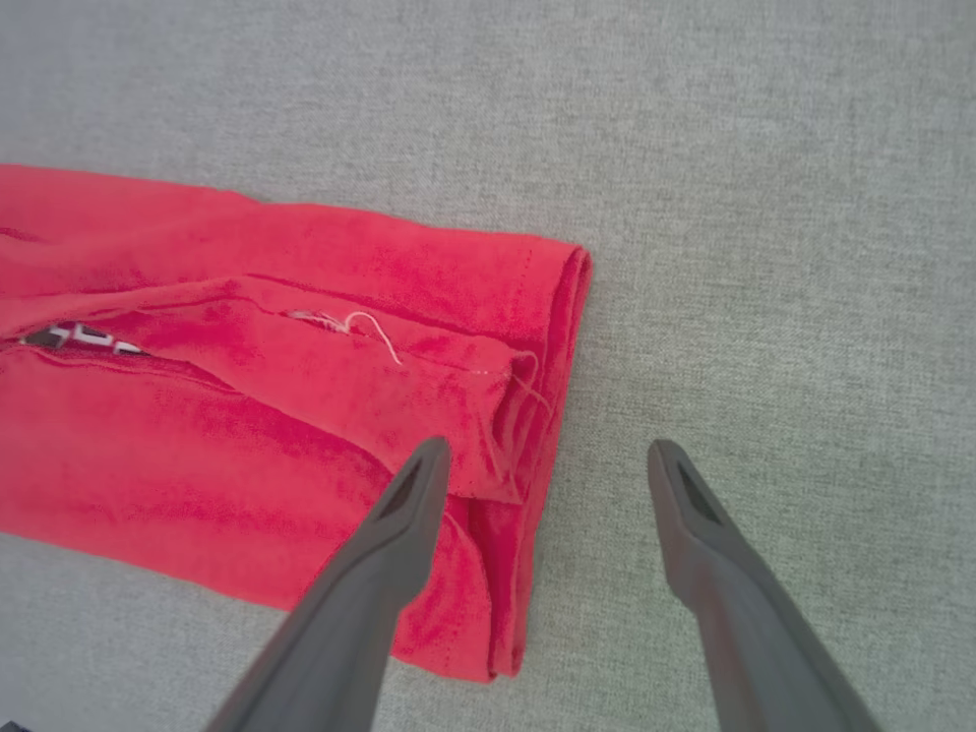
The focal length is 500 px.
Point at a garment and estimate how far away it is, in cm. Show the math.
Pixel: (209, 349)
Edge pixels: (187, 579), (244, 197)
Apparent span = √((244 − 187)² + (579 − 197)²) = 386 px
True span ≈ 13.0 cm
Depth = focal length × true span ÷ apparent span = 500 × 13.0 ÷ 386 = 16.8 cm
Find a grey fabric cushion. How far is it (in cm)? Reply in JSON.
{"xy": [869, 189], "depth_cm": 14.4}
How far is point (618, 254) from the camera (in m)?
0.153
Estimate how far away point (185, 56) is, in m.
0.201
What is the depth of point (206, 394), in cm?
16.5
